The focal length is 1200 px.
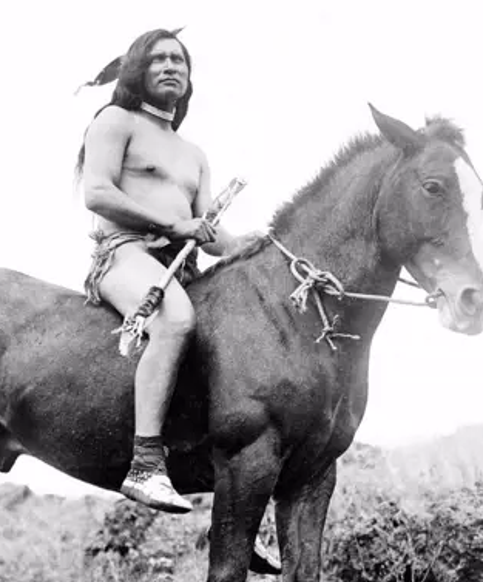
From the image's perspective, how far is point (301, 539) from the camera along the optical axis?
19.1ft

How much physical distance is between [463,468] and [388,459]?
897 mm

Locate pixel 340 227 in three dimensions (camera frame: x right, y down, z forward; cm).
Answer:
(48, -31, 588)

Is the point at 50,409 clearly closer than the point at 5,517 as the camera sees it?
Yes

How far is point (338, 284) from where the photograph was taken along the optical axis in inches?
226

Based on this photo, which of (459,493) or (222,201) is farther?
(459,493)

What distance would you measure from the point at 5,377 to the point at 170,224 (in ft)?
3.84

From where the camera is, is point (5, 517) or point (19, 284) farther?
point (5, 517)

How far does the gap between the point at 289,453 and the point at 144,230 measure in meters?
1.37

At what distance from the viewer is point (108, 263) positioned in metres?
5.96

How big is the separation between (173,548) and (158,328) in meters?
3.42

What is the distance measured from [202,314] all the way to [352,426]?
2.95ft

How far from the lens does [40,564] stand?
30.8ft

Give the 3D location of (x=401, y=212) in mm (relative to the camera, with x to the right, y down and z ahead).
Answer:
(748, -368, 5638)

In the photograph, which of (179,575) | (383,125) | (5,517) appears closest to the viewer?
(383,125)

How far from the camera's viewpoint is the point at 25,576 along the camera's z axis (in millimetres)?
9149

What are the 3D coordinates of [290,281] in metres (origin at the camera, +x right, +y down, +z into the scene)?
(0.24, -0.05, 5.84)

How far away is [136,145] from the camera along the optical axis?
6109mm

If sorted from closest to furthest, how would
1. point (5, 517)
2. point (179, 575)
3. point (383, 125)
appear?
point (383, 125) < point (179, 575) < point (5, 517)

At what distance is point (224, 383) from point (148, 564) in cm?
318

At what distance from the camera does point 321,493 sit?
589 centimetres

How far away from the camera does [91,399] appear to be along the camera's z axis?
19.3ft

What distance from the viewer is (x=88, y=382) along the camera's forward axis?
19.4 feet
